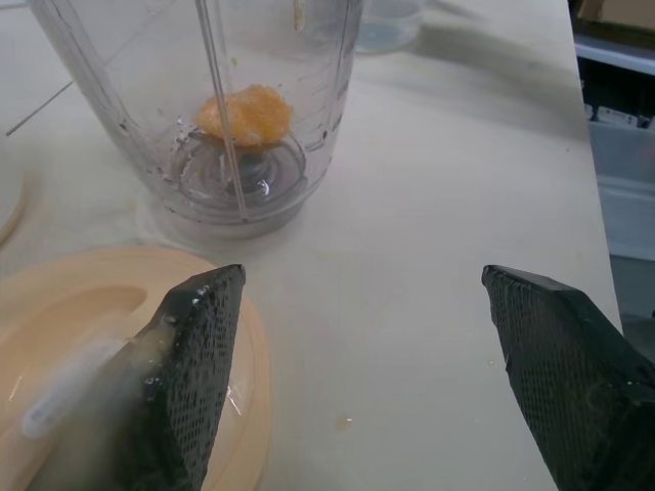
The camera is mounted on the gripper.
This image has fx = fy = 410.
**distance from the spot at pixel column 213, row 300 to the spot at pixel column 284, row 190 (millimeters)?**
That's roughly 145 millimeters.

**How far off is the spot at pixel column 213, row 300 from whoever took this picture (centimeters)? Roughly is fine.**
8 centimeters, roughly.

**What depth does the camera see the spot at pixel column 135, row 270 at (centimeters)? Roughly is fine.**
Somewhere near 18 centimeters.

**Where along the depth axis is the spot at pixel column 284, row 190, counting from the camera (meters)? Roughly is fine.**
Its depth is about 0.22 meters.

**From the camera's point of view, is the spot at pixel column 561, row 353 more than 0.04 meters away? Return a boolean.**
True

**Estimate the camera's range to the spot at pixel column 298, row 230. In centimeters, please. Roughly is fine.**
The camera is 22 centimeters from the spot at pixel column 298, row 230.

